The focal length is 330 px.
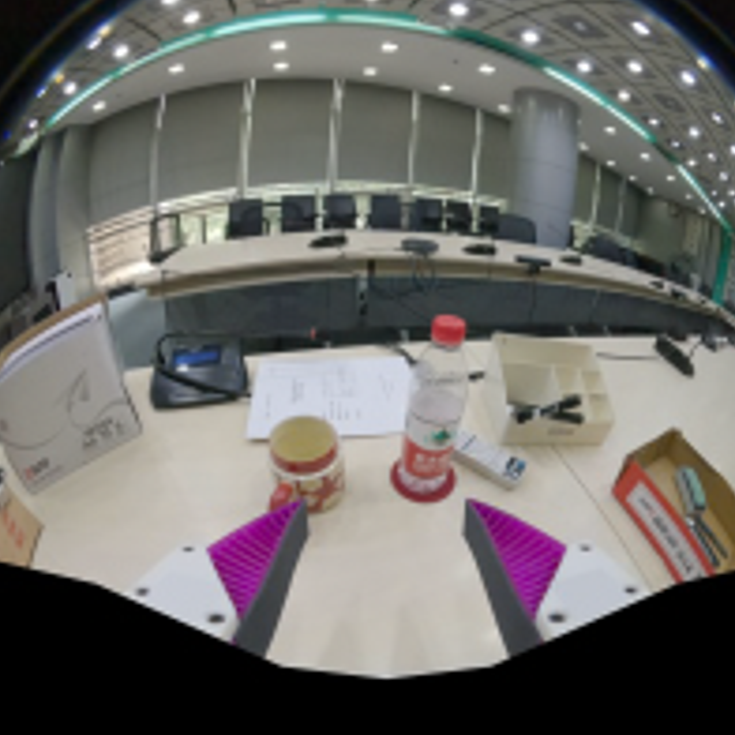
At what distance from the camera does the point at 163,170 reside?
3231 mm

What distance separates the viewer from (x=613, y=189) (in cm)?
515.7

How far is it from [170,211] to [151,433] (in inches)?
182.12

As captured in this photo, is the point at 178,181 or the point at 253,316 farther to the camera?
the point at 178,181

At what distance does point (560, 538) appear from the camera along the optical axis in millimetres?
324

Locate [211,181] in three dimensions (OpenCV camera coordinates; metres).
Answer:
(-2.221, -2.613, 3.653)

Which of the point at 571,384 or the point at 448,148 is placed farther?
the point at 448,148

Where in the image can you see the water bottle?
(433, 410)

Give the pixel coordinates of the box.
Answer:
(680, 500)

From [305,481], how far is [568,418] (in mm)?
372

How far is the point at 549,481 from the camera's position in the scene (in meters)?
0.407

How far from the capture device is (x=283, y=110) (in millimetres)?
3420

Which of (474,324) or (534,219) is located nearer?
(474,324)

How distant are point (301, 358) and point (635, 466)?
637mm

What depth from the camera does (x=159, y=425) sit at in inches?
19.07

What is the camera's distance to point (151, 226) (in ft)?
11.385

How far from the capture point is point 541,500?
37.9cm

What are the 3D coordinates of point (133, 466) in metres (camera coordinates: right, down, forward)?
(-0.374, 0.150, 0.397)

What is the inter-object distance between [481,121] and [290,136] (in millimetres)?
3295

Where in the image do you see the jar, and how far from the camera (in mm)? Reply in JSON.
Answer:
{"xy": [309, 459], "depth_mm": 330}
